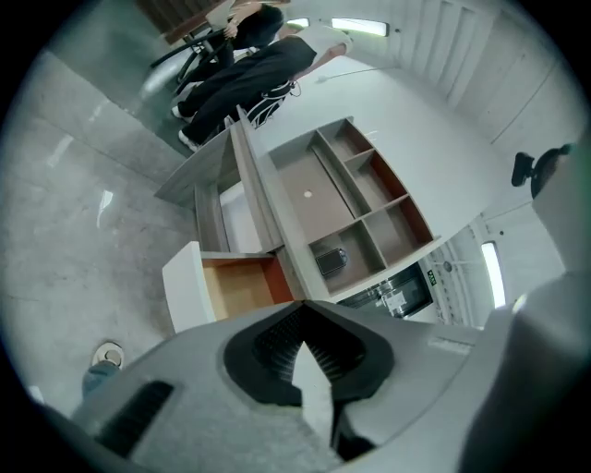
[request] Along the viewing direction, how far away is the surface at <409, 206>? In centimeters, please.
[reply] Close to 57.4 cm.
[request] The surface at <408, 293> from the surface at <368, 239>, distance? In centimeters, please.
[reply] Close to 327.6 cm.
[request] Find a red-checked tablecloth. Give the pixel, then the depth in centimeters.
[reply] I don't see any red-checked tablecloth in this image.
